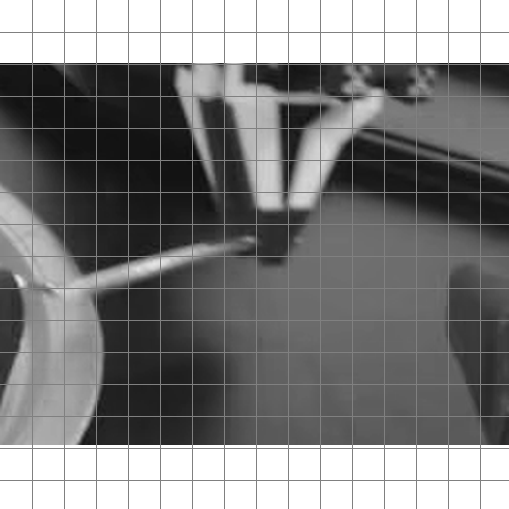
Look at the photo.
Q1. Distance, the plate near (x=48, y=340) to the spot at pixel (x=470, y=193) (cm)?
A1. Somewhere around 27.5 cm.

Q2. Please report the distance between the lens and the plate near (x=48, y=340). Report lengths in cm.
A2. It's about 48.7 cm away.

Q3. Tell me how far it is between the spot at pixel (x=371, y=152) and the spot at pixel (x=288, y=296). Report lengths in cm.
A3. Approximately 13.1 cm.

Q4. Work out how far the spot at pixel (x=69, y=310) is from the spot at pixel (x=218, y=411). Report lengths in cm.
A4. roughly 7.2 cm

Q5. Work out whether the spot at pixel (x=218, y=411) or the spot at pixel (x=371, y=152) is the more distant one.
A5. The spot at pixel (x=371, y=152) is farther.

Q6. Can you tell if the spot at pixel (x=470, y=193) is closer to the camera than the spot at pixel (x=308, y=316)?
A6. No.

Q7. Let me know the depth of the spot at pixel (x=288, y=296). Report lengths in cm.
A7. Somewhere near 55.9 cm.

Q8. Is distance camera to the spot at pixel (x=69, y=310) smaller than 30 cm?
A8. No.

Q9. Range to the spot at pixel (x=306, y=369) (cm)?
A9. It's about 52.6 cm away.

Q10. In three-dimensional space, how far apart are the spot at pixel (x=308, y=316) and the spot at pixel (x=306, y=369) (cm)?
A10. Around 3.4 cm, point to point.

